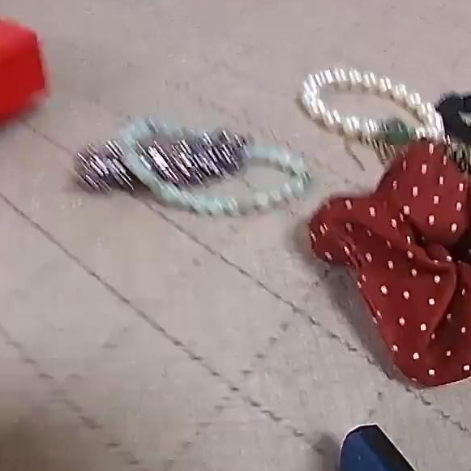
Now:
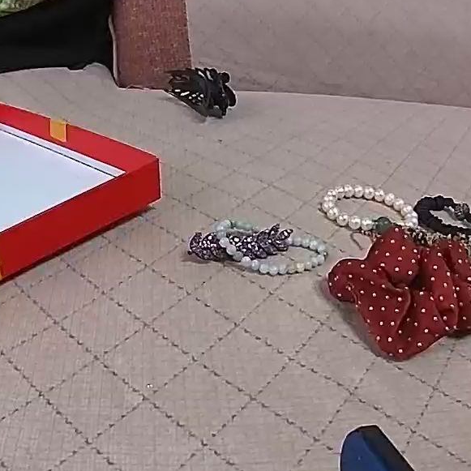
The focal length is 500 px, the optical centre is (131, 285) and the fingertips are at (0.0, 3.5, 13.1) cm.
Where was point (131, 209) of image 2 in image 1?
out of view
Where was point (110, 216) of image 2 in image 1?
out of view
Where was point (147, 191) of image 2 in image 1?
[25, 84]
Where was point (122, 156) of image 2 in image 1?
out of view
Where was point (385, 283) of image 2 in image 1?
[411, 245]
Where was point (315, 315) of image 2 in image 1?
[285, 293]
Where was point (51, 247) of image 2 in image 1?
out of view
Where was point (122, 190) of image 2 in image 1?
out of view
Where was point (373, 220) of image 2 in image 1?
[380, 124]
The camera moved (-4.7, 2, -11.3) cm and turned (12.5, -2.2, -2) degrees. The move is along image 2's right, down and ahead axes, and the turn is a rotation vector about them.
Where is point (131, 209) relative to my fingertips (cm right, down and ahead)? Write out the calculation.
Same point in image 1: out of view, so can't triangulate
Depth ≈ 32.5 cm
Right of the camera = (x − centre x) × depth ÷ focal length = (131 − 131) × 32.5 ÷ 500 = 0.0 cm
Down from the camera = (y − centre y) × depth ÷ focal length = (209 − 285) × 32.5 ÷ 500 = -4.9 cm
Offset = (right, down, depth) − fingertips = (0.0, -4.9, 32.5) − (0.0, 3.5, 13.1) = (0.0, -8.4, 19.4) cm
Would closing now pinch that exact spot? no
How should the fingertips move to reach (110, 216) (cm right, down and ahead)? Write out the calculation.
Same point in image 1: out of view, so can't triangulate
Depth ≈ 31.5 cm
Right of the camera = (x − centre x) × depth ÷ focal length = (110 − 131) × 31.5 ÷ 500 = -1.3 cm
Down from the camera = (y − centre y) × depth ÷ focal length = (216 − 285) × 31.5 ÷ 500 = -4.3 cm
Offset = (right, down, depth) − fingertips = (-1.3, -4.3, 31.5) − (0.0, 3.5, 13.1) = (-1.3, -7.8, 18.4) cm
Would closing now pinch that exact spot? no
